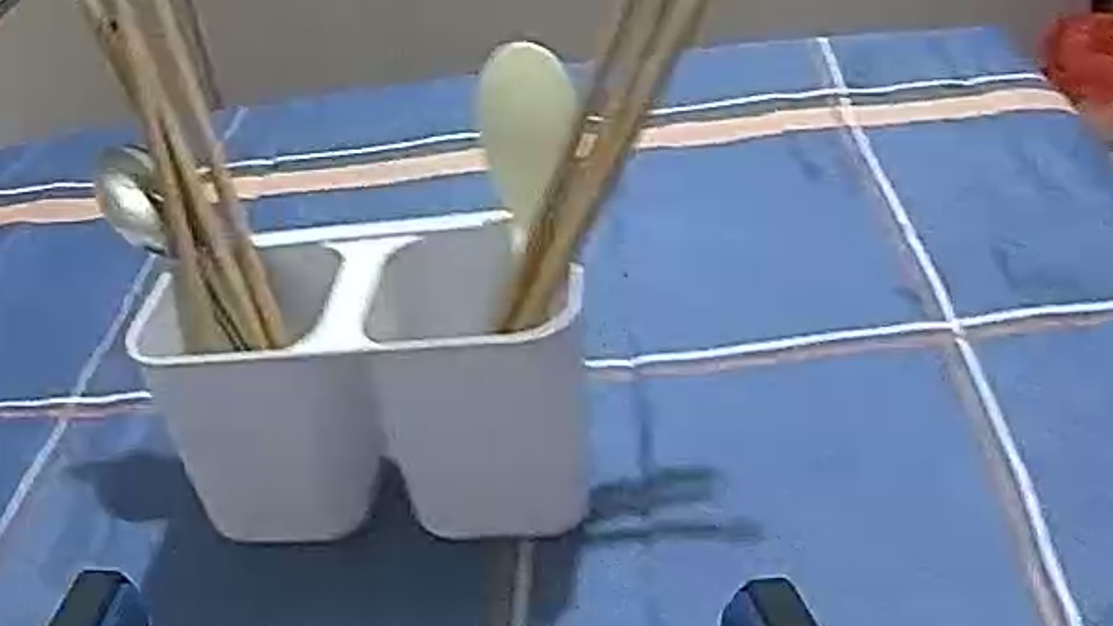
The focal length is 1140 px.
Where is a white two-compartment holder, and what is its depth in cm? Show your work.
Position in the image: (394, 366)
Edges: (148, 389), (581, 373)
Span in the image = √((581 - 148)² + (389 - 373)²) = 433 px
Physical span ≈ 14.7 cm
Distance from the camera = focal length · physical span / span in the image = 1140 · 14.7 / 433 = 38.7 cm
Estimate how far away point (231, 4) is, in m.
2.37
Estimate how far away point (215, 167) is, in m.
0.43
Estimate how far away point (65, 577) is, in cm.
43.0
